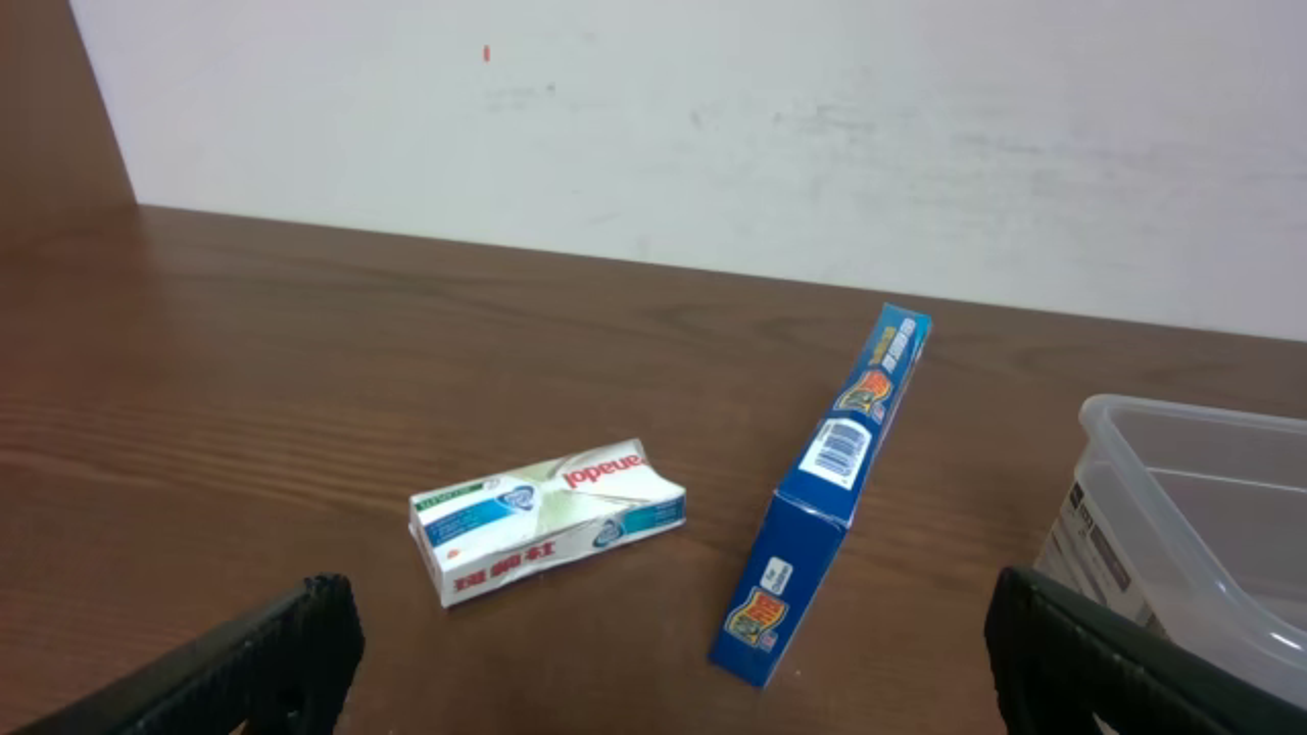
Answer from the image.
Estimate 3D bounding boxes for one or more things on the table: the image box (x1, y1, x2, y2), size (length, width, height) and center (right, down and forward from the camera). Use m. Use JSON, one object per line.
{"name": "blue rectangular box", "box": [711, 304, 931, 686], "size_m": [0.150, 0.031, 0.105], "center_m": [0.078, 0.053, 0.289]}

